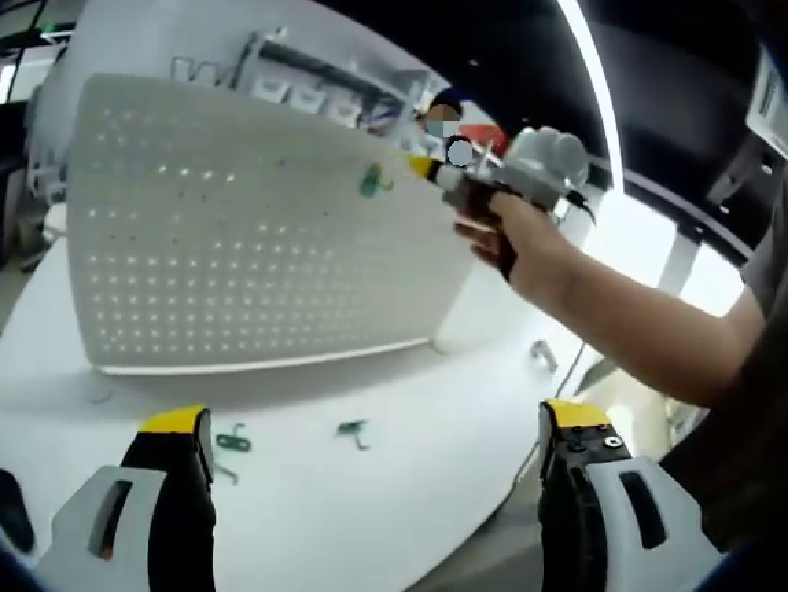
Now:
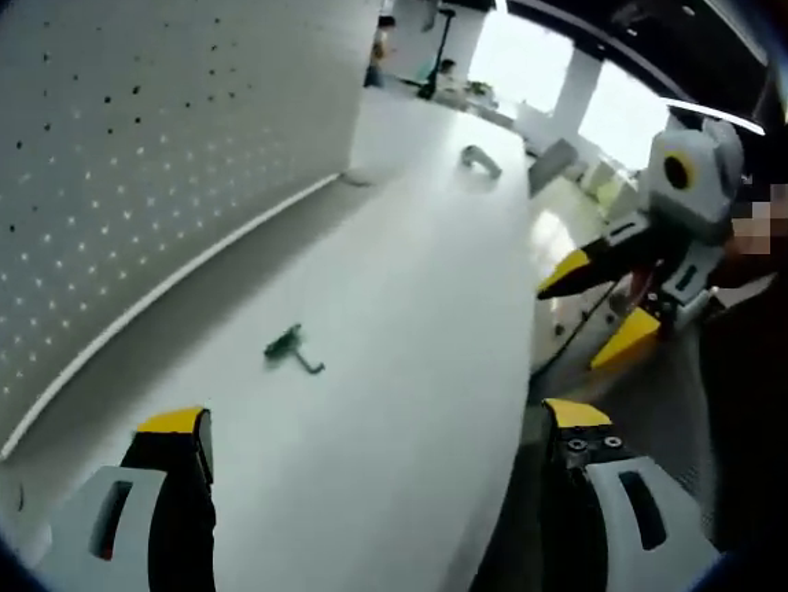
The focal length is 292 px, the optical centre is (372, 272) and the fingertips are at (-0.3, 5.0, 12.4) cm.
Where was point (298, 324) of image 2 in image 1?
[365, 420]
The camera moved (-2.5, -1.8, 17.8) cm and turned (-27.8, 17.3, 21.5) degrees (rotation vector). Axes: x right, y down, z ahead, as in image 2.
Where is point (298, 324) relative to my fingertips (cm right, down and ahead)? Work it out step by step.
Match in image 1: (365, 420)
Lens distortion: too large to triangulate
Estimated depth: about 24.7 cm
Right of the camera: about -6.4 cm
Down from the camera: about 4.6 cm
Offset = (right, down, depth) - fingertips = (-6.4, 4.6, 24.7) - (-0.3, 5.0, 12.4) = (-6.1, -0.4, 12.3) cm
Between the fingers? no
